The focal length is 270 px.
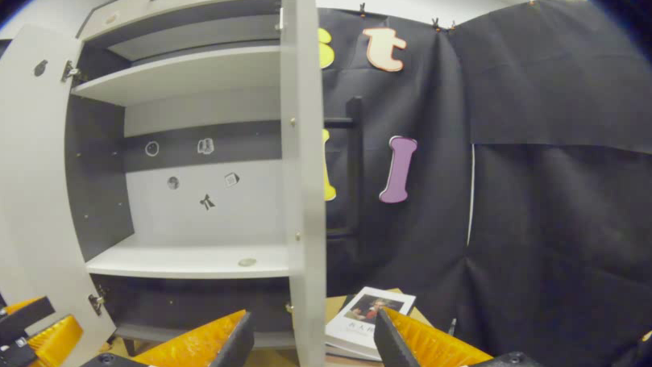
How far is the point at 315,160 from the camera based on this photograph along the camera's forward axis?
15.9cm

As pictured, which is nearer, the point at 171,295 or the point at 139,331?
the point at 139,331

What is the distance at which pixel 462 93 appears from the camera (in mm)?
931

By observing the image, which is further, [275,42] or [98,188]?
[275,42]

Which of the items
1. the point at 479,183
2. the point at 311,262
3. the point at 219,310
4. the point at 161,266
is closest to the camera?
the point at 311,262

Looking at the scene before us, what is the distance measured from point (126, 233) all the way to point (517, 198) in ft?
4.291

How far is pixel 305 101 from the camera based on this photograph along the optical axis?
0.153 metres

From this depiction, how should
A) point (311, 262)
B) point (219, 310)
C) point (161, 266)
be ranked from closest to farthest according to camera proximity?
1. point (311, 262)
2. point (161, 266)
3. point (219, 310)

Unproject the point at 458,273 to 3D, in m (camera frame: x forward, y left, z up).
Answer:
(1.028, -0.636, -0.455)

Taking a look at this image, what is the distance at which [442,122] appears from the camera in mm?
962

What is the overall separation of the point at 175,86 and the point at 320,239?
22.68 inches

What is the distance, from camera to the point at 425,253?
1.017 meters

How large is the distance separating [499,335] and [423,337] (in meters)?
1.188

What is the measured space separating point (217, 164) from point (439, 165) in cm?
82.0

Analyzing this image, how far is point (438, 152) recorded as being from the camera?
974 mm

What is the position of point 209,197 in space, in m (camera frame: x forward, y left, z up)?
(0.644, 0.313, -0.035)

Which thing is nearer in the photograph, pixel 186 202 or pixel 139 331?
pixel 139 331

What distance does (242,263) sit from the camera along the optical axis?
449 mm

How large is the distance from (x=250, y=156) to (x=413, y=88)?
0.725 metres

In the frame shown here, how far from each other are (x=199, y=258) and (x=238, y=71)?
45.0 cm

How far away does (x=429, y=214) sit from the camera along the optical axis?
99.6 cm

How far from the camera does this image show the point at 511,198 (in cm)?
79.6

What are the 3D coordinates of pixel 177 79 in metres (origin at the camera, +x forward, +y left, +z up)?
(0.455, 0.314, 0.272)
